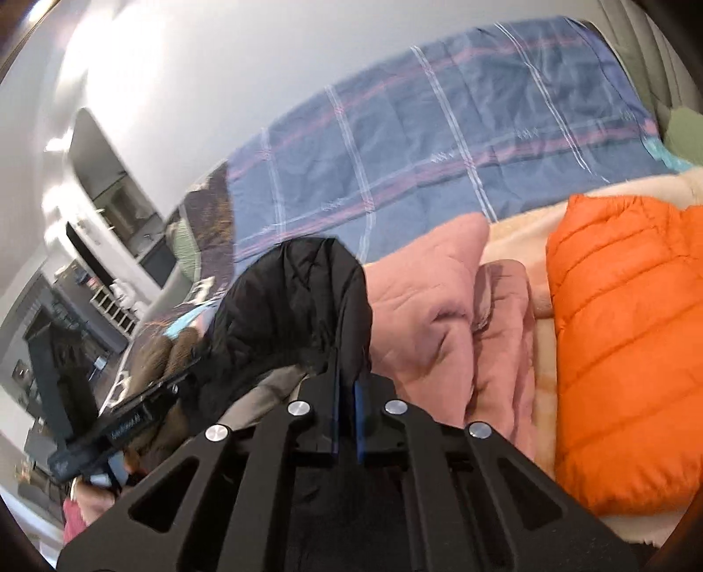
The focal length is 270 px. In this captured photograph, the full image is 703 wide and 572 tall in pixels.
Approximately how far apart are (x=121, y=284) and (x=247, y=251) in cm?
283.9

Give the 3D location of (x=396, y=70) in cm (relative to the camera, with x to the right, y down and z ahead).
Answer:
(14.5, -64.2, 60.9)

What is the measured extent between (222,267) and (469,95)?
1.111 m

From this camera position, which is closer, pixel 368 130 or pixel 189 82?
pixel 368 130

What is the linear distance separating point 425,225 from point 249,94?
932mm

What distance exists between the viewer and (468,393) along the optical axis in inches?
5.29

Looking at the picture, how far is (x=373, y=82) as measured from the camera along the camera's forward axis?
0.651 metres

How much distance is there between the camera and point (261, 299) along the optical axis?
0.154 metres

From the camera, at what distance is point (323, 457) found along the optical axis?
6.7cm

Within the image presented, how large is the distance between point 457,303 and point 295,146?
0.856 m

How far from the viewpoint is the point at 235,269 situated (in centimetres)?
95.8

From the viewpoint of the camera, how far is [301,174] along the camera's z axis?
2.736 ft

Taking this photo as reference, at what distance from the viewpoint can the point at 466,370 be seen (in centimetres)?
13.8

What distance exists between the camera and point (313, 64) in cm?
74.8

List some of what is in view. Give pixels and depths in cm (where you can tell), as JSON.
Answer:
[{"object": "orange puffer jacket", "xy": [624, 334]}, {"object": "pink garment", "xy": [430, 308], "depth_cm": 16.0}]

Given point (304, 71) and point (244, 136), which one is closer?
point (304, 71)

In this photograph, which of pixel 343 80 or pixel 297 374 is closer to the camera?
pixel 297 374

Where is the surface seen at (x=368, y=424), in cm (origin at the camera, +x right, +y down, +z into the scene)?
(0.6, 4.2, 7.5)
